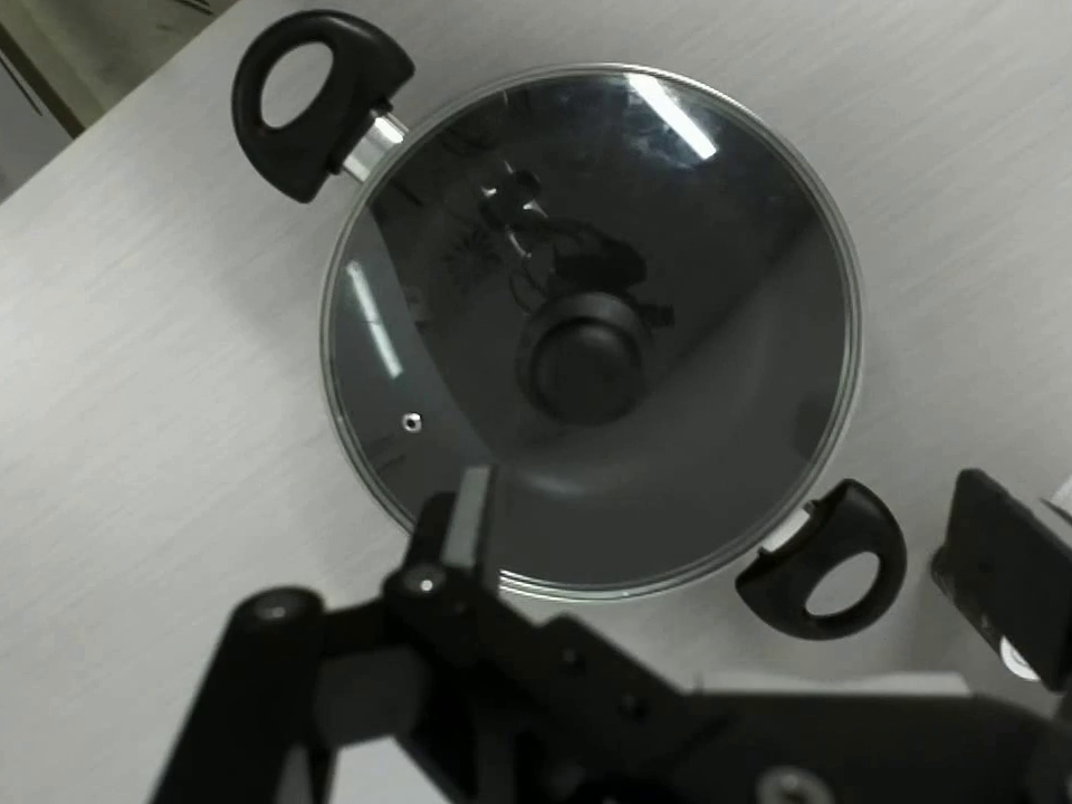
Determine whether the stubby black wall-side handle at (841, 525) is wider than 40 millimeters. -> Yes
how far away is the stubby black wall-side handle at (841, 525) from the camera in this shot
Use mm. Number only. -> 393
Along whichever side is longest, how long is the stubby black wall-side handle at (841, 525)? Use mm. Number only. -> 82
